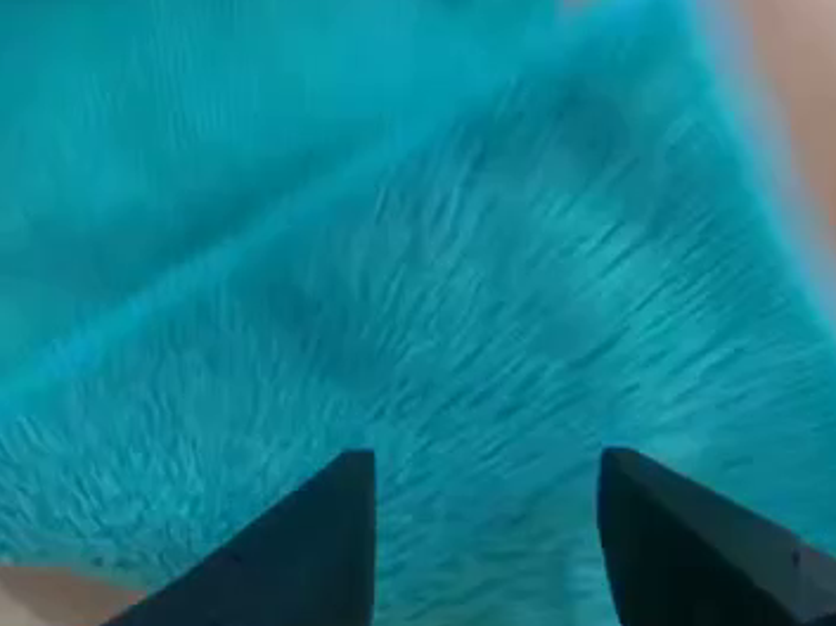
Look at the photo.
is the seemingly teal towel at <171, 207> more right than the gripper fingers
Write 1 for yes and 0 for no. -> 0
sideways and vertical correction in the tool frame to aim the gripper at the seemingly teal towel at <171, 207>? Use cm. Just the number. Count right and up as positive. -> (-5.1, 3.4)
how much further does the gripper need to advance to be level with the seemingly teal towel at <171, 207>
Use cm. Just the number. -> 2.8
